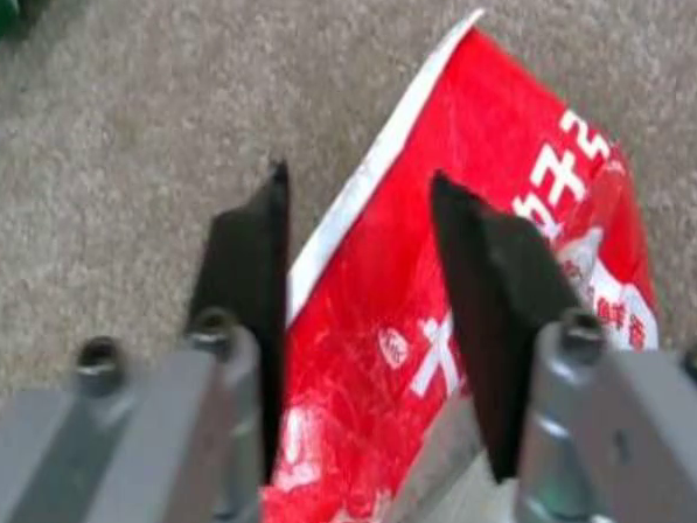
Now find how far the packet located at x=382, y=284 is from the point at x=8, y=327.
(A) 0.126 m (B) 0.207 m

(A) 0.126 m

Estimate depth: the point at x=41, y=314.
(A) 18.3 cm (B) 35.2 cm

(A) 18.3 cm

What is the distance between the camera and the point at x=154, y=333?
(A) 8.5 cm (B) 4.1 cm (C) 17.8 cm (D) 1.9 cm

(C) 17.8 cm

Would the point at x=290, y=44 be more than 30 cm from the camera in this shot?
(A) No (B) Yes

(A) No

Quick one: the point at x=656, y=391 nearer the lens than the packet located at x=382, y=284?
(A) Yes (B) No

(A) Yes

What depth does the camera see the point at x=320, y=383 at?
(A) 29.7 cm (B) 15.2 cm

(B) 15.2 cm

